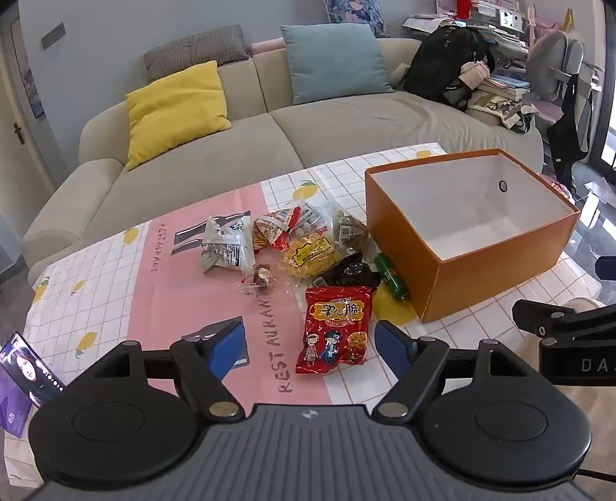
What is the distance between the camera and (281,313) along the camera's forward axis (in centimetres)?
40.1

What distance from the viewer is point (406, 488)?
37 millimetres

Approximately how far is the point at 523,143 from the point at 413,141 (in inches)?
21.62

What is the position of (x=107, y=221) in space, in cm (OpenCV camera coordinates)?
(-61.1, -10.7, 70.9)

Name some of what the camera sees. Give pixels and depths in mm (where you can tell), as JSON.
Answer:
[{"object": "phone", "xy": [29, 370]}, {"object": "black packet", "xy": [349, 272], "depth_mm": 394}, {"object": "beige sofa", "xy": [216, 154], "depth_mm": 845}, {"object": "red packet", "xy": [334, 335], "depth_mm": 336}, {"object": "green packet", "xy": [391, 276], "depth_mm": 391}, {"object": "silver packet", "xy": [225, 247], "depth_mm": 451}]

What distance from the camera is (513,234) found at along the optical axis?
0.437 meters

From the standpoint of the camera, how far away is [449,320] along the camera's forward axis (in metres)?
0.348

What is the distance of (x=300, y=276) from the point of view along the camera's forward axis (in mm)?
426

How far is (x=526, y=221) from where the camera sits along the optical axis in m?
0.437

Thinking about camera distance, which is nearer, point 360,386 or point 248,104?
point 360,386

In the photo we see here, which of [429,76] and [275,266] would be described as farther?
[429,76]

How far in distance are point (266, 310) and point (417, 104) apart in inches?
38.21

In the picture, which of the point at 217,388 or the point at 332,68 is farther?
the point at 332,68

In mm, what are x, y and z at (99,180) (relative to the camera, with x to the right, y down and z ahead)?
(-882, -320, 938)

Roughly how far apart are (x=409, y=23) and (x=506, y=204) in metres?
1.469

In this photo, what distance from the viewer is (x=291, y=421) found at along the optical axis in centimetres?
5.7

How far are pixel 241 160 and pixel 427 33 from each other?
130.8 centimetres

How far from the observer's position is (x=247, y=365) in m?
0.349
